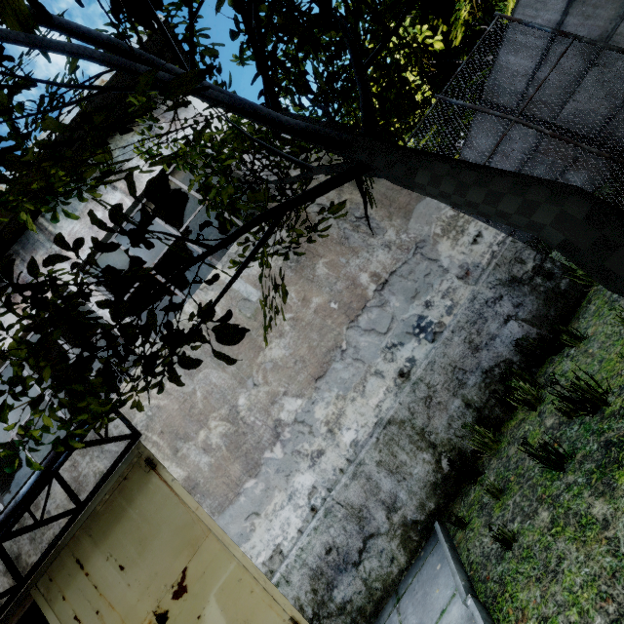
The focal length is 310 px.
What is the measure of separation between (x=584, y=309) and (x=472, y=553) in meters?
3.59

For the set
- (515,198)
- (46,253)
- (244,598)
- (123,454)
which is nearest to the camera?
(515,198)

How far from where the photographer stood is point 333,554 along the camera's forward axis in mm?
4445

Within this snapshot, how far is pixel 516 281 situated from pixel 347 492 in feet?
13.6

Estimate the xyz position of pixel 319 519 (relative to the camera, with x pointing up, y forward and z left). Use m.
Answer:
(-3.05, 4.59, -0.11)

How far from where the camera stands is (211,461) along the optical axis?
5078 millimetres

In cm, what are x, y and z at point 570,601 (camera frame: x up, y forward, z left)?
(-184, 199, -165)

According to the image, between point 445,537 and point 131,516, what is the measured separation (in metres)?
4.76

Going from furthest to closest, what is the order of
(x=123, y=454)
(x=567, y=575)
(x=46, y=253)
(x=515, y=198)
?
(x=46, y=253) → (x=123, y=454) → (x=567, y=575) → (x=515, y=198)

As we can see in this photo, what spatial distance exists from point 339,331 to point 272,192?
3221 millimetres

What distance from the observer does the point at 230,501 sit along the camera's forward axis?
488 centimetres

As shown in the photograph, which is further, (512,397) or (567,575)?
(512,397)

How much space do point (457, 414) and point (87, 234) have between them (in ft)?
26.2

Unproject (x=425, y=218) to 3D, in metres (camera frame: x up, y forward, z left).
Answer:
(1.62, 5.43, -1.98)

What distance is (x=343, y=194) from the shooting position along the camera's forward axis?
5.85 metres

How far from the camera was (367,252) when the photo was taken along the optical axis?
5.48m

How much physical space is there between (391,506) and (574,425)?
2618mm

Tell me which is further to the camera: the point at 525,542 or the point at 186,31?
the point at 186,31

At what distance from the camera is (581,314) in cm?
445

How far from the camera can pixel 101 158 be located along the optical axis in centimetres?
402

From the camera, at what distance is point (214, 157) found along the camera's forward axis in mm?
4398

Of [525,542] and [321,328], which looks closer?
[525,542]

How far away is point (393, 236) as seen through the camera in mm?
5465
